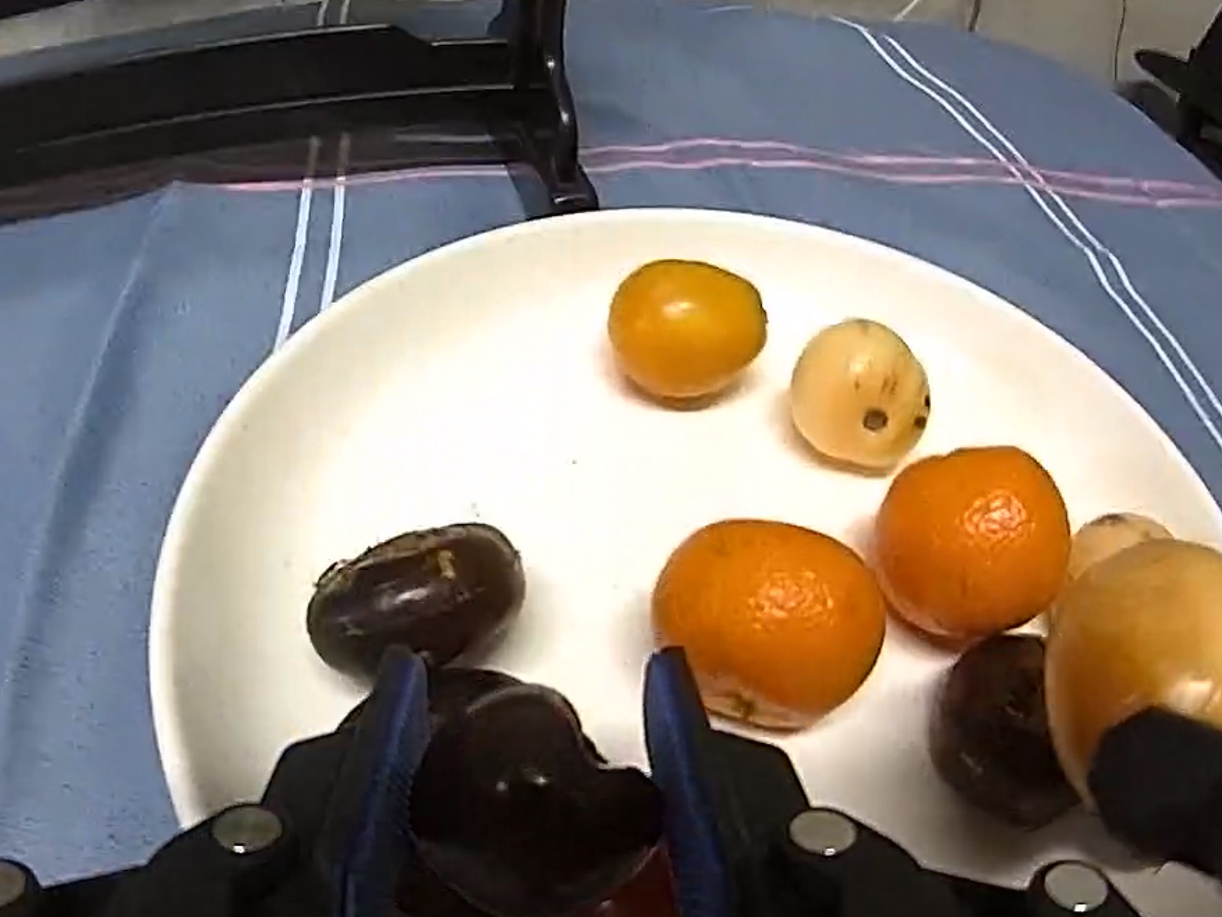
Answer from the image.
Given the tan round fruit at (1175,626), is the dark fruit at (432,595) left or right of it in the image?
Left
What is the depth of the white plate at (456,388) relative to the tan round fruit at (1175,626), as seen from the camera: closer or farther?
Farther
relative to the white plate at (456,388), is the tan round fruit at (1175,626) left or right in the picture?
Right
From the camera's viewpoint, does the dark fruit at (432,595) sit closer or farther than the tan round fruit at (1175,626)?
Farther
